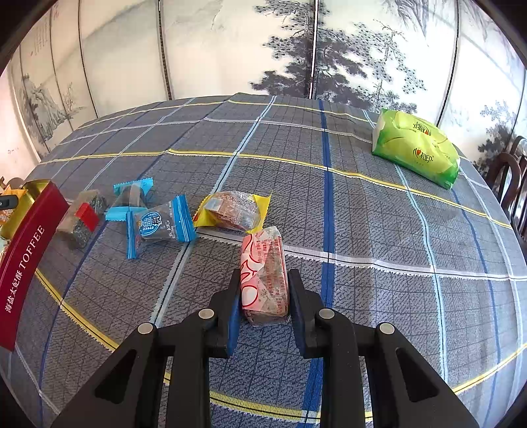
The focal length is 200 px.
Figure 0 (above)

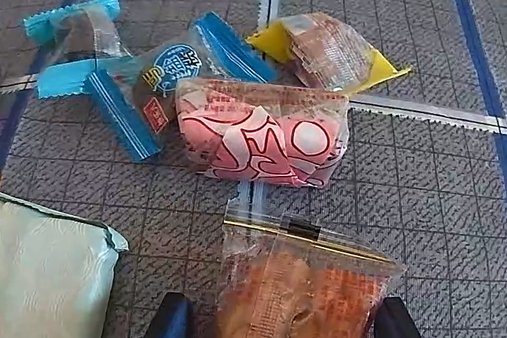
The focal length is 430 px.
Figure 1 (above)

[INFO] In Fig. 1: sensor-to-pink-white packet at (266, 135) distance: 119mm
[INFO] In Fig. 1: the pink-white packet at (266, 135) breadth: 31mm
